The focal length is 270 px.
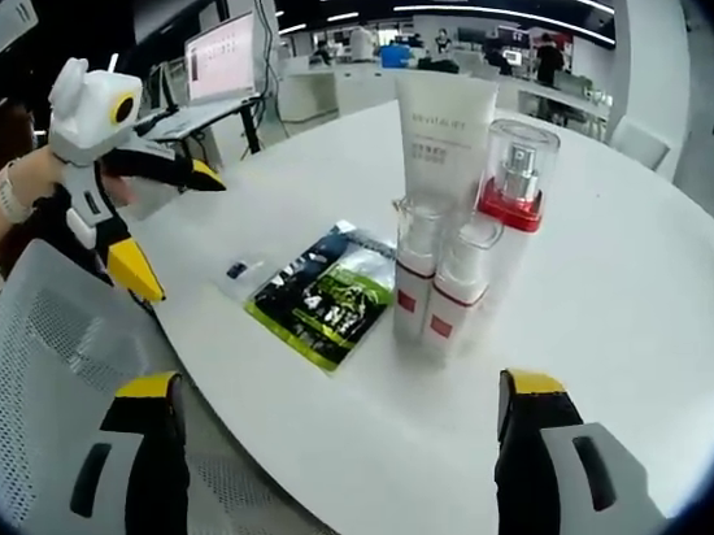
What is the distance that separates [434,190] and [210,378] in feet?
0.75

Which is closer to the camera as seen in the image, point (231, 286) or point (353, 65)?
point (231, 286)

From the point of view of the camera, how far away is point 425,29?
10.558 ft

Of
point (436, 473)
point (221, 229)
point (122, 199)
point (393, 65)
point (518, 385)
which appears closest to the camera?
point (518, 385)

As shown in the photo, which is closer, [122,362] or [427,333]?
[427,333]

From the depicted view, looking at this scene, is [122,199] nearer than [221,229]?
Yes

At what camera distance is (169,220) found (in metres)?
0.41

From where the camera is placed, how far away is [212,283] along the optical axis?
28.3 centimetres

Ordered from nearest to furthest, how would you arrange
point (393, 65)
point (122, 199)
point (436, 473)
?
1. point (436, 473)
2. point (122, 199)
3. point (393, 65)

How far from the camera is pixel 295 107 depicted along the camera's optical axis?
117.83 inches

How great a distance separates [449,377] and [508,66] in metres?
4.42

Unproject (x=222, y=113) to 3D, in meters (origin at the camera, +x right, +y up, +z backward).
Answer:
(-0.303, 0.350, -0.501)

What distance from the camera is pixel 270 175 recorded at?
0.48m

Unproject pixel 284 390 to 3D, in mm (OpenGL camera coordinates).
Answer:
(-55, -96, -194)

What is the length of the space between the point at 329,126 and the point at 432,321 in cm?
68.9

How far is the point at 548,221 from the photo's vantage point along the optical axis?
1.047 feet

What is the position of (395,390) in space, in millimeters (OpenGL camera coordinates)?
(29, -92, -190)

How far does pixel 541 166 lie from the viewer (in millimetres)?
111

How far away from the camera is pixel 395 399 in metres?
0.18

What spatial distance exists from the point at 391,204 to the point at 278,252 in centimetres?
16.5

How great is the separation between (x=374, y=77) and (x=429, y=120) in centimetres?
275.8

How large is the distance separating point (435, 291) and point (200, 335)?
8.63 inches

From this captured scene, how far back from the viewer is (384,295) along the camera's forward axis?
253mm
